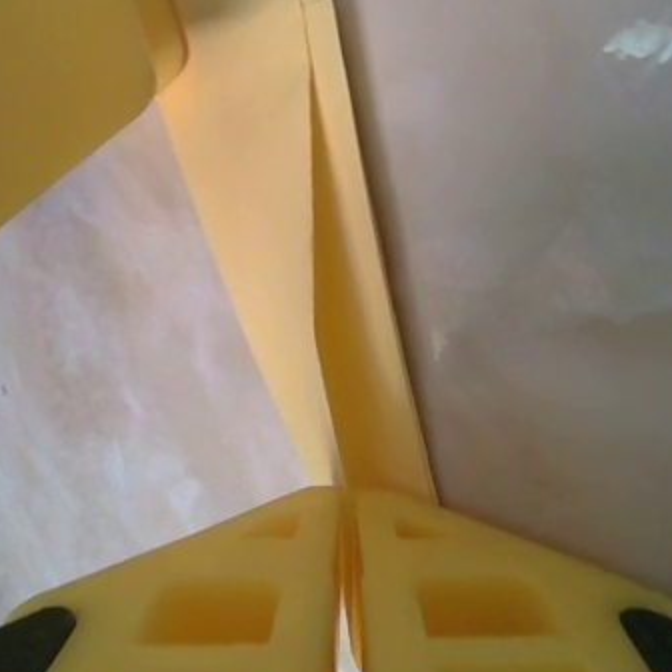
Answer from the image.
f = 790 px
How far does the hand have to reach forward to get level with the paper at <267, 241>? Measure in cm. roughly 1.9 cm
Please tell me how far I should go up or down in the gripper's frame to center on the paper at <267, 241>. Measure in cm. 2.8 cm up
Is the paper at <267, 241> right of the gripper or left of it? left
